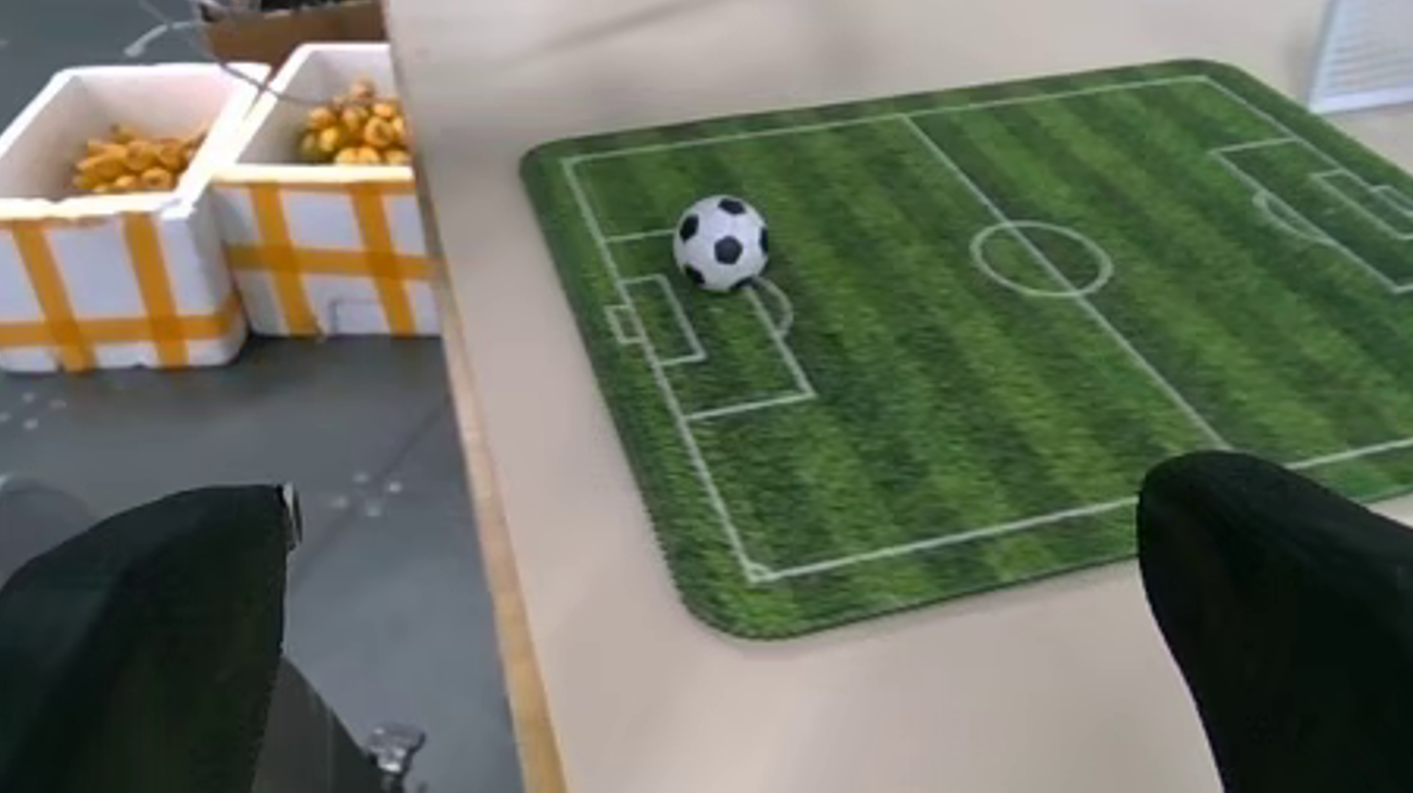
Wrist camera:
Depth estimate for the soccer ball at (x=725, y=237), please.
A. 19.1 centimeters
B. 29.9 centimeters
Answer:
B. 29.9 centimeters
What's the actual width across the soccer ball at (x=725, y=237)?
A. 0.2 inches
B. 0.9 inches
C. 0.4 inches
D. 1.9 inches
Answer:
B. 0.9 inches
